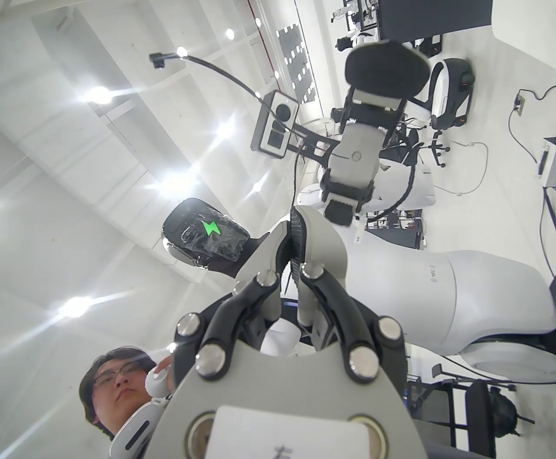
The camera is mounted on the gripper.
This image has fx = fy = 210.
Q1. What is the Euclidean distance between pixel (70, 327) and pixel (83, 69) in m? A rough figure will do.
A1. 3.8 m

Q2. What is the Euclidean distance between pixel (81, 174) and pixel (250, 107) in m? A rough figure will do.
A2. 3.6 m

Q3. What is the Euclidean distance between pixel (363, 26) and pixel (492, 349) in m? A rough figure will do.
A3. 3.7 m

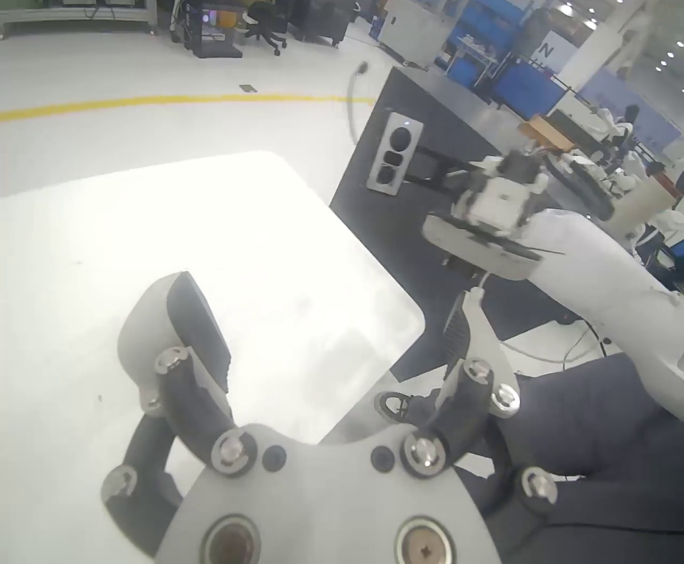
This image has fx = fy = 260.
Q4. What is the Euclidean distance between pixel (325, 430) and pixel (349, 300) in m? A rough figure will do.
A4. 0.2 m

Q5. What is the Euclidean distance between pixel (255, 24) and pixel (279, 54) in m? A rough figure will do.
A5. 0.4 m

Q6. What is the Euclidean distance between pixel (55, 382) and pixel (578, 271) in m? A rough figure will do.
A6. 0.6 m

